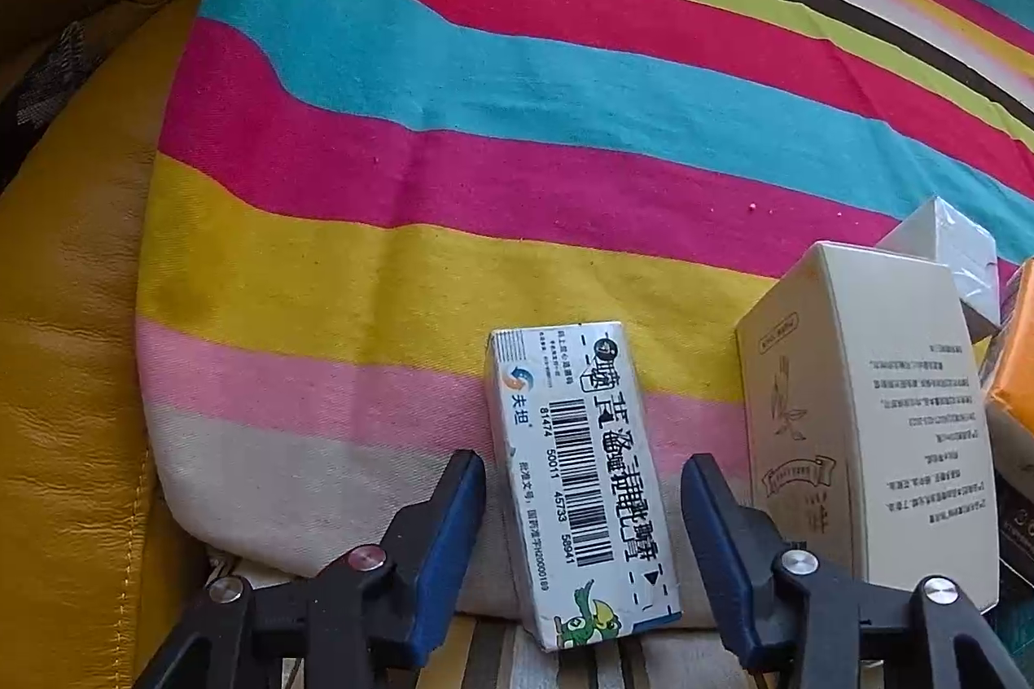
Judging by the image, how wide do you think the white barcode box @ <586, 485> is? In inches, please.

1.2 in

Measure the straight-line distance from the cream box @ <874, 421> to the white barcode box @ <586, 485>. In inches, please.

2.4 in

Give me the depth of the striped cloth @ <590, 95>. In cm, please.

17.7 cm

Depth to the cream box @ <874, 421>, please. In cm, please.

8.9 cm

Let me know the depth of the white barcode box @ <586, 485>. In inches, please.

4.0 in

